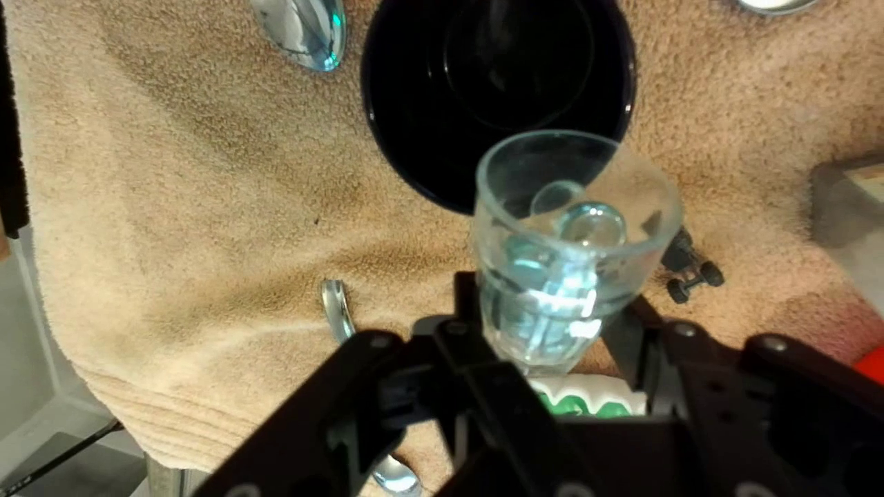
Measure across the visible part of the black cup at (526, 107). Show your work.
Real size ≈ 8.2 cm
Opposite edges: (364, 107), (633, 107)
Size in pixels = 633 − 364 = 269 px
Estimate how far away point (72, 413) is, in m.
2.263
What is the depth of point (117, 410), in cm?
44.8
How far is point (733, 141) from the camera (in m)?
0.229
